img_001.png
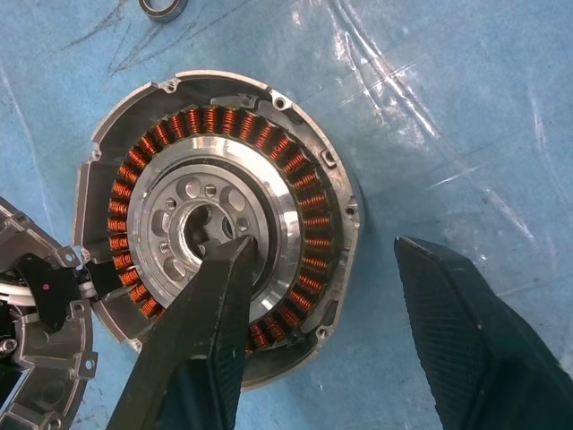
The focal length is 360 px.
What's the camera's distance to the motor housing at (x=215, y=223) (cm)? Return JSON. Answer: {"answer_cm": 11.3}
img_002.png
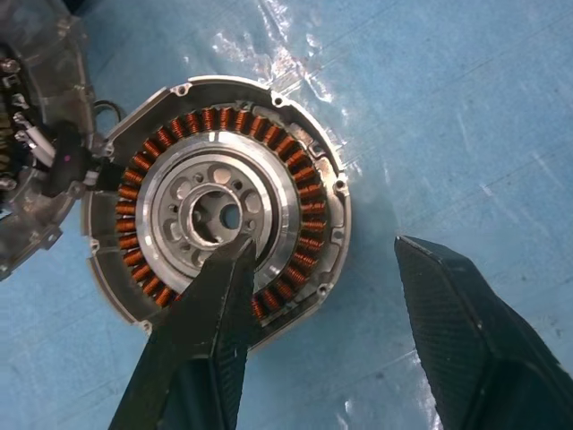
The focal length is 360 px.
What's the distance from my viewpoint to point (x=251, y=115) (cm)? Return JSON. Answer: {"answer_cm": 13.4}
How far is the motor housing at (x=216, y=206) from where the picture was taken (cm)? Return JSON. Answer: {"answer_cm": 13.7}
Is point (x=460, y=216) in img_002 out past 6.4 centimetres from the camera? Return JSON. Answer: {"answer": true}
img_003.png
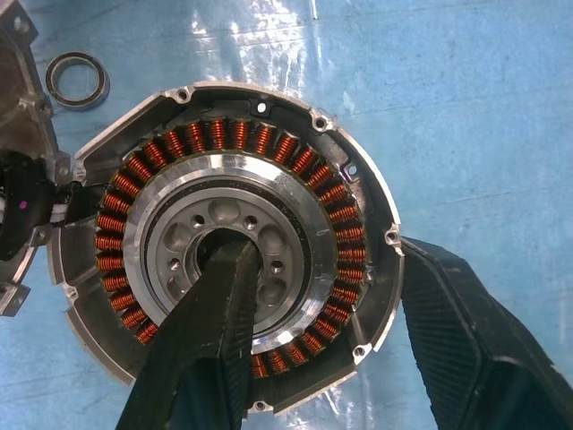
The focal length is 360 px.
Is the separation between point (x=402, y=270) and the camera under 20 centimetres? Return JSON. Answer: {"answer": true}
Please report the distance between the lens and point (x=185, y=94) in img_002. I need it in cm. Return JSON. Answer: {"answer_cm": 13.2}
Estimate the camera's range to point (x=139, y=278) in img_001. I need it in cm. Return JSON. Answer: {"answer_cm": 12.0}
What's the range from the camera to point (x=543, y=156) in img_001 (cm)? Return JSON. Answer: {"answer_cm": 10.4}
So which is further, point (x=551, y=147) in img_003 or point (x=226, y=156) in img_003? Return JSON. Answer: {"answer": "point (x=551, y=147) in img_003"}
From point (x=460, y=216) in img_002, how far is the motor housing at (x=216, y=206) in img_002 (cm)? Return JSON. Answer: {"answer_cm": 10.3}
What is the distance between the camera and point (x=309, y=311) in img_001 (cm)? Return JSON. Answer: {"answer_cm": 10.7}
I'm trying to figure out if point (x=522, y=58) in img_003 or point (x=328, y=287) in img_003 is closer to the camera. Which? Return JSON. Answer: {"answer": "point (x=328, y=287) in img_003"}
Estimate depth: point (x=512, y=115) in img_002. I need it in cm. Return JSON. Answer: {"answer_cm": 14.7}
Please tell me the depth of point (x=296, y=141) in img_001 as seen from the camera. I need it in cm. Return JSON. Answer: {"answer_cm": 10.5}
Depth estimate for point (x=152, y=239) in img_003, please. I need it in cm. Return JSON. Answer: {"answer_cm": 10.0}
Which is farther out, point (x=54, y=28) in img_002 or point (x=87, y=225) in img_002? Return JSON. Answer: {"answer": "point (x=87, y=225) in img_002"}
